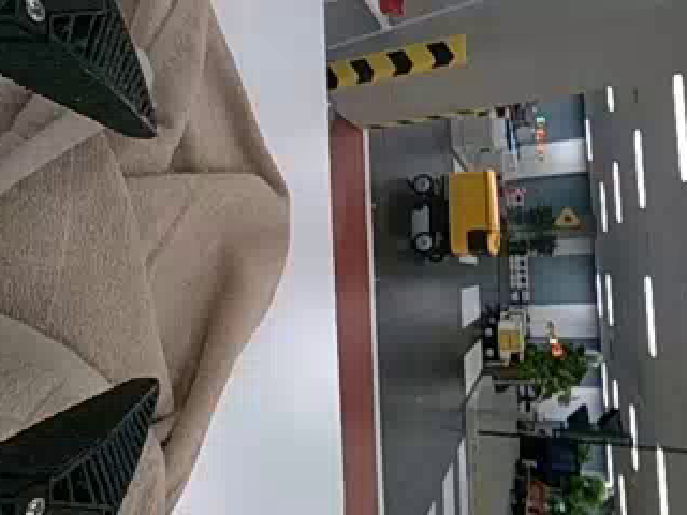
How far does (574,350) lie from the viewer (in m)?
9.026

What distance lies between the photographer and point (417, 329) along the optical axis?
4.235m

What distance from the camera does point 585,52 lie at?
2078mm

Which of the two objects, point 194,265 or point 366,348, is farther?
point 366,348

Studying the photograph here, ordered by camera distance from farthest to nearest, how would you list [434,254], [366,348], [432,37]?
[434,254] > [366,348] > [432,37]

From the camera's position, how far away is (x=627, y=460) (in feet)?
32.120

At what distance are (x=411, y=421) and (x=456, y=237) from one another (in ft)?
5.223

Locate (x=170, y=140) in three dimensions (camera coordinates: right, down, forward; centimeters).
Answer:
(-11.8, -8.0, 31.6)

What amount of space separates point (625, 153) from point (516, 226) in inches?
220.70

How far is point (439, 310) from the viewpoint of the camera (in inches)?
202.33

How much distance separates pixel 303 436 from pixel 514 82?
235.4 centimetres

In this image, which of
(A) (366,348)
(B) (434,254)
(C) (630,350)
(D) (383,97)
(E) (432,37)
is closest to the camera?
(E) (432,37)

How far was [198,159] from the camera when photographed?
14.48 inches

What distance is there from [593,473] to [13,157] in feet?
49.252

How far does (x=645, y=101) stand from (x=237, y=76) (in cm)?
841.9

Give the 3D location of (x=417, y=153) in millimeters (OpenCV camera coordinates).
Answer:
(739, -1039, 4650)

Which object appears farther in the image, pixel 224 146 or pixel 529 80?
pixel 529 80

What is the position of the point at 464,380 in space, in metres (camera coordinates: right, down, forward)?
(1.634, 1.665, 6.276)

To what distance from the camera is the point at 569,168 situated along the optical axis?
44.017 ft

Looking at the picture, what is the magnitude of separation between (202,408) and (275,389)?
0.521 ft

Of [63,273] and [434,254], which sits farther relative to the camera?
[434,254]

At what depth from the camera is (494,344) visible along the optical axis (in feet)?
27.649

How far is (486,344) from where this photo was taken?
27.752ft
